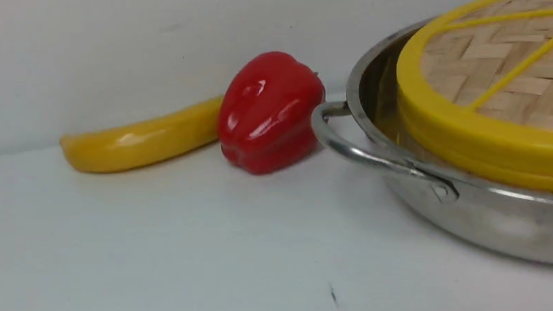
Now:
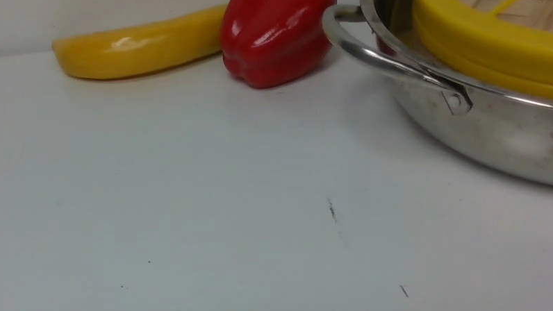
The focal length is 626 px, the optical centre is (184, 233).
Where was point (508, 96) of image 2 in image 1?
[491, 190]
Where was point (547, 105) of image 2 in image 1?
[528, 197]
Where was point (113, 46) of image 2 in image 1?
[118, 142]
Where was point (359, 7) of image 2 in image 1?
[346, 103]
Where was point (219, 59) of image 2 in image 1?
[217, 148]
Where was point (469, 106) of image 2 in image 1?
[456, 196]
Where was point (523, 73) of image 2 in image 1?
[505, 163]
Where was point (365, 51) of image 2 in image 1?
[351, 150]
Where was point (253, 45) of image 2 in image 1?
[249, 137]
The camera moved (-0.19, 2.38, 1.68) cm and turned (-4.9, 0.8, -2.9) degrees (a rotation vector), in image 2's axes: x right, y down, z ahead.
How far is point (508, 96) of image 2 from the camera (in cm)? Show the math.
Match in image 1: (491, 190)
Lens distortion: small
Corrected for the turn = (491, 190) rotated by (4.9, -0.8, 2.9) degrees = (486, 152)
Parallax in y = 152 - 96 = 56 px
Pixels from centre = 152 - 233 = -81 px
Depth = (focal length × move down - pixels from centre × move ahead) / parallax = (626 × 2.38 - (-81) × 1.68) / 56 = (1489.88 - (-136.08)) / 56 = 1625.96 / 56 = 29.0 cm
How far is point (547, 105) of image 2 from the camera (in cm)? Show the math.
Match in image 1: (528, 197)
Lens distortion: small
Corrected for the turn = (528, 197) rotated by (4.9, -0.8, 2.9) degrees = (522, 161)
Parallax in y = 161 - 105 = 56 px
Pixels from centre = 161 - 233 = -72 px
Depth = (focal length × move down - pixels from centre × move ahead) / parallax = (626 × 2.38 - (-72) × 1.68) / 56 = (1489.88 - (-120.96)) / 56 = 1610.84 / 56 = 28.8 cm
